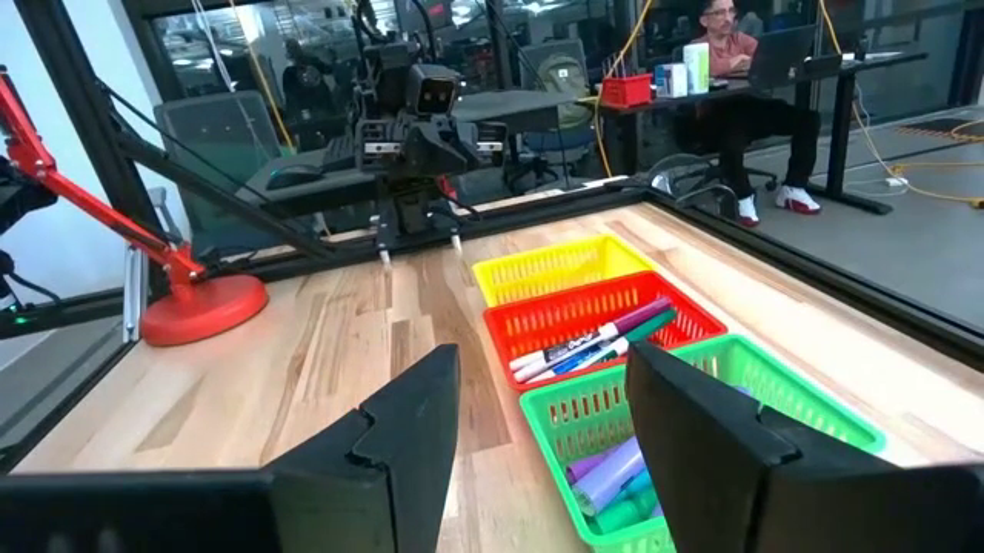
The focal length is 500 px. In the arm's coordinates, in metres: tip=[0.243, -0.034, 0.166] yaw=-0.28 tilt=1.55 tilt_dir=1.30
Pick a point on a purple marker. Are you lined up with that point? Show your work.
Purple marker: pixel (600, 486)
Spot straight below the gripper: below the image
Error right in the image ≈ 0.016 m
Error up in the image ≈ 0.104 m
Image right, in the arm's axes = (cos(yaw), sin(yaw)) = (cos(-0.28), sin(-0.28)) = (0.961, -0.276)
Image up, in the arm's axes = (-sin(yaw), cos(yaw)) = (0.276, 0.961)
Move = error right × image right + error up × image up = 0.016 × (0.961, -0.276) + 0.104 × (0.276, 0.961) = (0.044, 0.096) m
New position = tip + move = (0.243, -0.034) + (0.044, 0.096) = (0.287, 0.062) m
Length of the move = √(0.044² + 0.096²) = 0.106 m
Lined up (within 0.02 m)? 0.106 ≥ 0.02, so no
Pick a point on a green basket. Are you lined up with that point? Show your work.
Green basket: pixel (575, 412)
Spot straight below the gripper: below the image
Error right in the image ≈ 0.011 m
Error up in the image ≈ 0.163 m
Image right, in the arm's axes = (cos(yaw), sin(yaw)) = (cos(-0.28), sin(-0.28)) = (0.961, -0.276)
Image up, in the arm's axes = (-sin(yaw), cos(yaw)) = (0.276, 0.961)
Move = error right × image right + error up × image up = 0.011 × (0.961, -0.276) + 0.163 × (0.276, 0.961) = (0.056, 0.154) m
New position = tip + move = (0.243, -0.034) + (0.056, 0.154) = (0.299, 0.120) m
Length of the move = √(0.056² + 0.154²) = 0.164 m
Lined up (within 0.02 m)? 0.164 ≥ 0.02, so no
